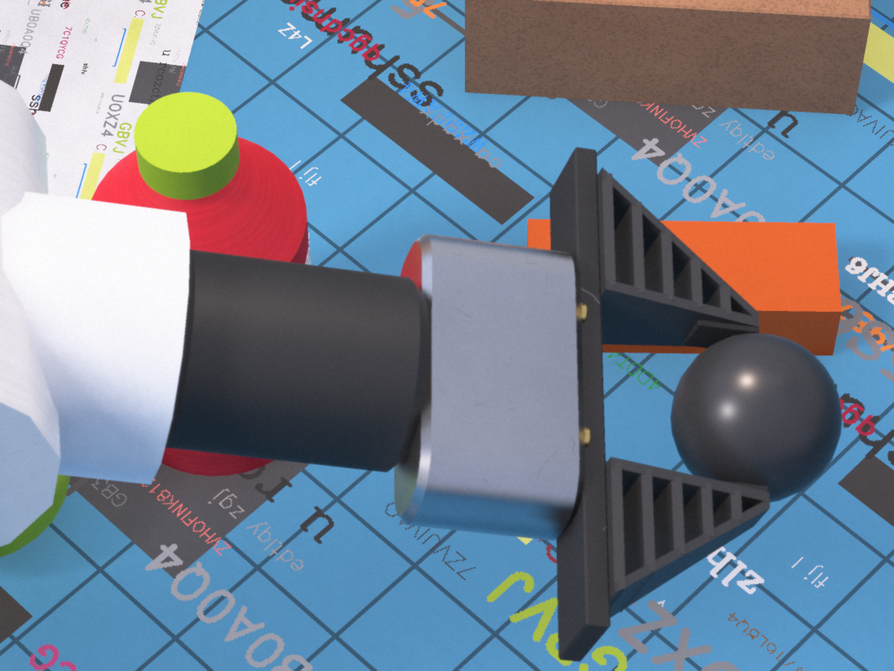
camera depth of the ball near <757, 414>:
67.2 cm
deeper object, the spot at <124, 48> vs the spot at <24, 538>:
the spot at <124, 48>
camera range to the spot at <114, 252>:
63.2 cm
